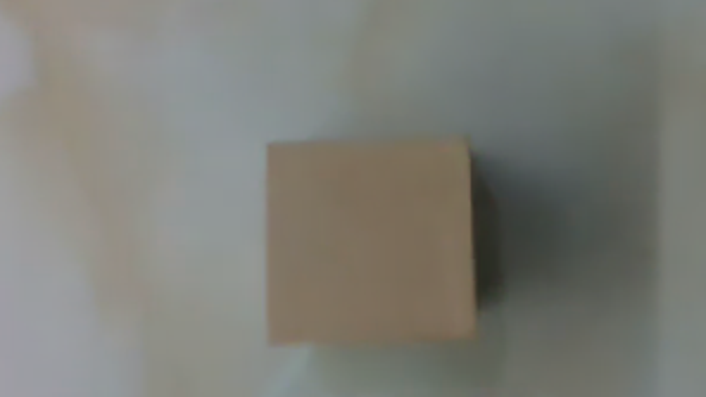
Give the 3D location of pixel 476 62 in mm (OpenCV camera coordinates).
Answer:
(42, -46, 364)

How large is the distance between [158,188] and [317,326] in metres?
0.09

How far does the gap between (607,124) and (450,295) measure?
0.322 feet

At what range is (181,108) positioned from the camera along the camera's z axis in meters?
0.37

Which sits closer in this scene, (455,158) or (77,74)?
(455,158)

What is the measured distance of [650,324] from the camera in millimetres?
361

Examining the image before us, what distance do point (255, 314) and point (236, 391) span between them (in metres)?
0.03

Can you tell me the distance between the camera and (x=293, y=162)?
309mm

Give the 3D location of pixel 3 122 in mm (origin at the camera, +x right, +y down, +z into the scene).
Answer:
(-117, -26, 373)

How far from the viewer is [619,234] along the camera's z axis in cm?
36.2

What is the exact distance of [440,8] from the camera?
1.198 ft

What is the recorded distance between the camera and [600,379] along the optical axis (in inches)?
14.25

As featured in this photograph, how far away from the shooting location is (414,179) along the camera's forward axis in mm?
306

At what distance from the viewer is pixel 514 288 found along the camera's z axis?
36.4 cm

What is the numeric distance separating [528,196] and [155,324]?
133 millimetres

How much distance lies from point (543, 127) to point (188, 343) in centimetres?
14.0

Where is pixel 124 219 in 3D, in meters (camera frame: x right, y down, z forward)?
(-0.076, 0.007, 0.371)

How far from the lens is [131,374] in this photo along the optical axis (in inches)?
14.57

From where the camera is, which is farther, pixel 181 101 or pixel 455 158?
pixel 181 101

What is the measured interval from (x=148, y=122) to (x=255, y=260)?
59mm
